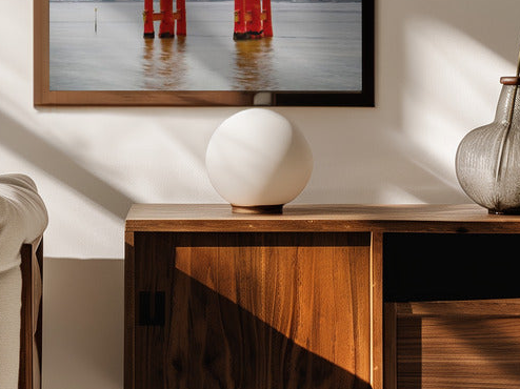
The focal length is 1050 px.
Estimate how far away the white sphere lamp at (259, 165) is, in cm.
216.0
